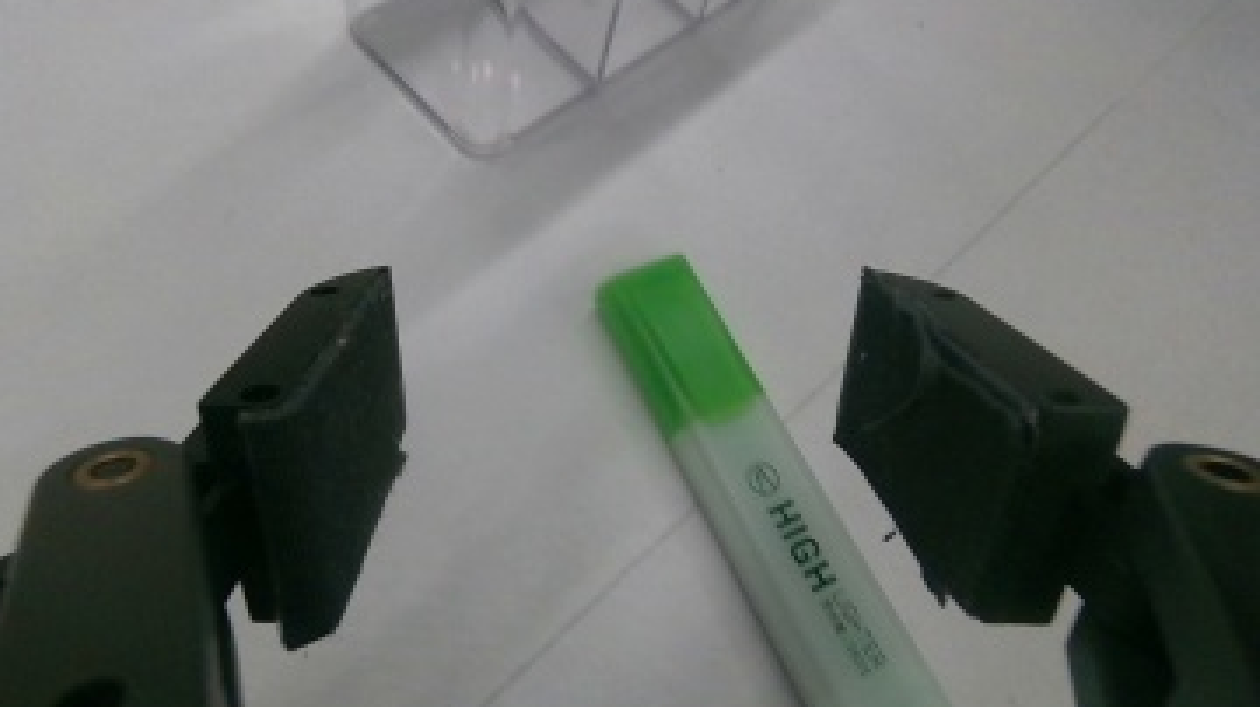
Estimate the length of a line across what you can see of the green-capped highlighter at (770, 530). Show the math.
Actual size ≈ 2.4 cm
Edge pixels: (727, 556), (827, 497)
Apparent size = √((827 − 727)² + (556 − 497)²) = 116 px
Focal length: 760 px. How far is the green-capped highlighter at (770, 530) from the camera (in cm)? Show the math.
Distance = focal length × actual size ÷ apparent size = 760 × 2.4 ÷ 116 = 15.7 cm
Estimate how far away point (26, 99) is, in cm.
18.5
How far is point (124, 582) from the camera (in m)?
0.061
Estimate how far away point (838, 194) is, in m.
0.210
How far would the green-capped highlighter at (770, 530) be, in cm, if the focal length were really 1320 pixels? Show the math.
Distance = focal length × actual size ÷ apparent size = 1320 × 2.4 ÷ 116 = 27.3 cm
